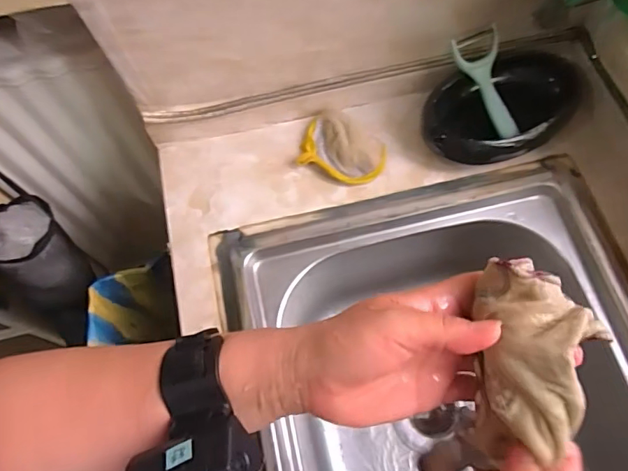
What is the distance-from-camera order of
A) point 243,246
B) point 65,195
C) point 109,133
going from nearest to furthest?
point 243,246 → point 109,133 → point 65,195

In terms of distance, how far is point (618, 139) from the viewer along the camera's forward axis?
54.8 cm

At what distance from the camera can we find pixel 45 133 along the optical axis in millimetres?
661

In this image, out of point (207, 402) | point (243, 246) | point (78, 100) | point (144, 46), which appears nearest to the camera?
point (207, 402)

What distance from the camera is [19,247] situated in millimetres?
671

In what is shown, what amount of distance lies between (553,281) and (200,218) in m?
0.421

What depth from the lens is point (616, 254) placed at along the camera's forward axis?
51.6cm

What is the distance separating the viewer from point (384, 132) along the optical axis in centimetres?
60.0

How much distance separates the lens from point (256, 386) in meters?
0.281

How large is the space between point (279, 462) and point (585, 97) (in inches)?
20.53

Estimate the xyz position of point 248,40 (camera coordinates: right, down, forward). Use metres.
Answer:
(-0.068, -0.203, 0.514)

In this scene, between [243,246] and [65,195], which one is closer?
[243,246]

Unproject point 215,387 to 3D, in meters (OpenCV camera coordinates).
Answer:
(-0.056, 0.086, 0.282)

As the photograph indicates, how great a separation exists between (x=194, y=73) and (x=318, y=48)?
13.7cm

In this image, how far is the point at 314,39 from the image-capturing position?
52.9 cm

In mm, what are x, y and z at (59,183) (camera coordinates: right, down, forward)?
(-382, -78, 755)

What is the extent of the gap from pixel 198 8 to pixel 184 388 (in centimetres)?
35.6

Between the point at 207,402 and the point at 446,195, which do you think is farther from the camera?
the point at 446,195

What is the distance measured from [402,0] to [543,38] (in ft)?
0.660

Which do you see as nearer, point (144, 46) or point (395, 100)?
point (144, 46)

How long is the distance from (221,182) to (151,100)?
0.118 meters

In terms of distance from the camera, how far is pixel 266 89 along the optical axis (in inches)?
22.99

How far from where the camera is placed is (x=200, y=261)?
0.556 metres
